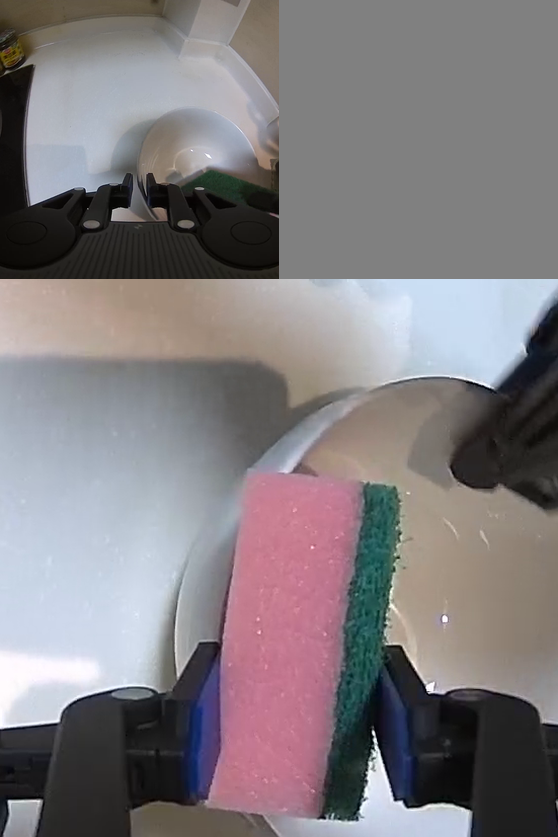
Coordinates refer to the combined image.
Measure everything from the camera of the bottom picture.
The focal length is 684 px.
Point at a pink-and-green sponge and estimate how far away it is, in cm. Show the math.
Position in the image: (310, 635)
Opposite edges: (280, 813), (325, 479)
Apparent size = sqrt((325 - 280)^2 + (813 - 479)^2) = 337 px
Real size ≈ 6.9 cm
Depth = focal length * real size / apparent size = 684 * 6.9 / 337 = 14.0 cm
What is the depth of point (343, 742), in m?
0.13
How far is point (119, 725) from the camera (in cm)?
9.2
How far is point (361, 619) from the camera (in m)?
0.13
